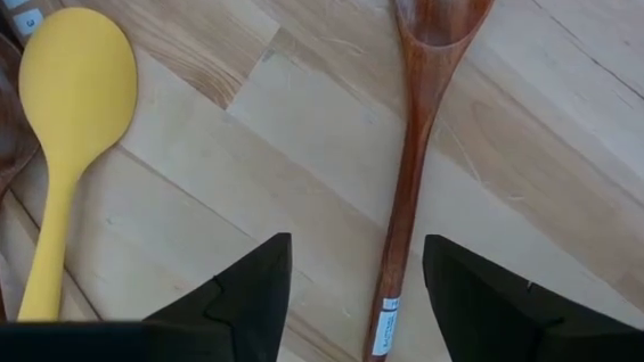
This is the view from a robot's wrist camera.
Prompt: Tell me which of the point at (125, 260) and the point at (635, 129) is more distant from the lens.
Response: point at (125, 260)

Prompt: how far is the point at (483, 80) from the point at (492, 182) in real life
Use cm. Leave out the unit.
Response: 4.5

Prompt: I'd like the distance from the camera to the point at (492, 182). Use cm. Leave out the unit.
Response: 16.3

Prompt: What's the depth of the point at (483, 80) in this frame? Use cm. Leave out the unit.
Response: 15.1

Prompt: Compare the point at (35, 270) with the point at (375, 47): which one is closer to the camera?
Response: point at (375, 47)

